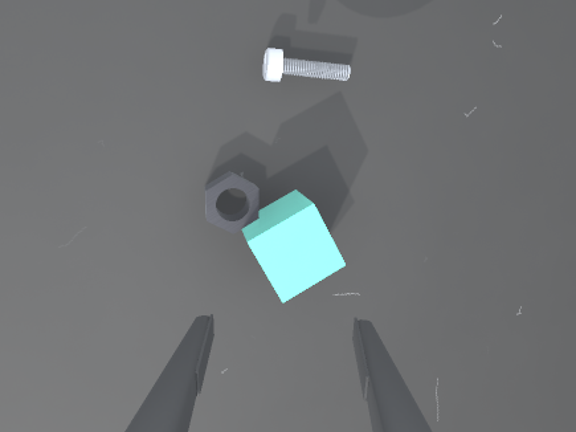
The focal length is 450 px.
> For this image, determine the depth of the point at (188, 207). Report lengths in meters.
0.226 m
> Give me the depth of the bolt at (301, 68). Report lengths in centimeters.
21.1 cm
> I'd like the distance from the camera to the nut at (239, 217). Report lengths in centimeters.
22.3 cm
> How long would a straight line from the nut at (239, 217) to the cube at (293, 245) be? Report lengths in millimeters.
34 mm
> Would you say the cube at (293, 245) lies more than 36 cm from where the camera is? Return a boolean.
false
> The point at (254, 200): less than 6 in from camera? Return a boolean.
false
